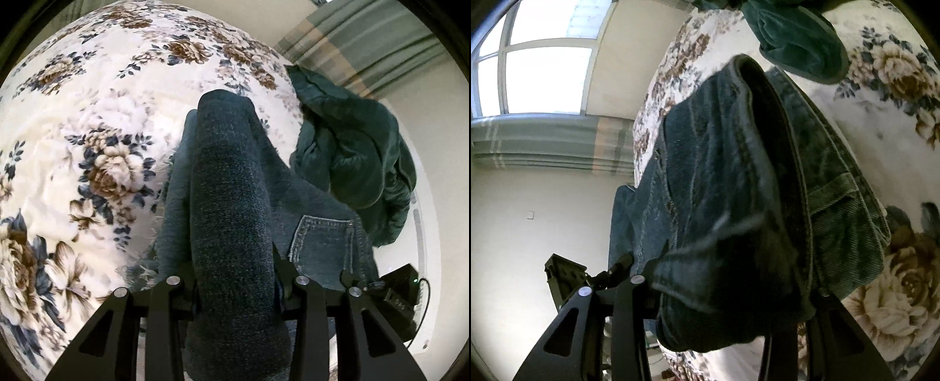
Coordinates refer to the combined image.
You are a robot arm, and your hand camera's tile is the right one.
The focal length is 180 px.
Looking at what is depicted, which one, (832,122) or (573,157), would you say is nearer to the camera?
(832,122)

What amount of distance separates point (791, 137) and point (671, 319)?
0.337ft

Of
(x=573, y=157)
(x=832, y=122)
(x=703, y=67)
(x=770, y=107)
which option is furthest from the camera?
(x=573, y=157)

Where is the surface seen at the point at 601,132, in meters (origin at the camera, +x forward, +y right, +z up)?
(1.710, -1.152, 0.744)

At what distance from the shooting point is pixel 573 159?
1.77m

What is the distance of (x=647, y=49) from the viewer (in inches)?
44.27

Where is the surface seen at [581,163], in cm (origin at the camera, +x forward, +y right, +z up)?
(186.7, -153.4, 44.5)

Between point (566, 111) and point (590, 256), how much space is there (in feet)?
5.50

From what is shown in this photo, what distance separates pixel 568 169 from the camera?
6.177 ft

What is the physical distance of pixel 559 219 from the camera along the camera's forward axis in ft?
5.35

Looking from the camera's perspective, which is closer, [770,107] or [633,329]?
[633,329]

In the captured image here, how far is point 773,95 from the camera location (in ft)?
0.28

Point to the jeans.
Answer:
(735, 190)

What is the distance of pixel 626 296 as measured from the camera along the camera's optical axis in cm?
6.6

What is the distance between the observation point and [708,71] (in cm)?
50.8

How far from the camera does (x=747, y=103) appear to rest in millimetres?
72

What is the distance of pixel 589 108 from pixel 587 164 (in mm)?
735

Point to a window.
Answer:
(538, 67)

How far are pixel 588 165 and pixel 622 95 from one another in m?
1.00
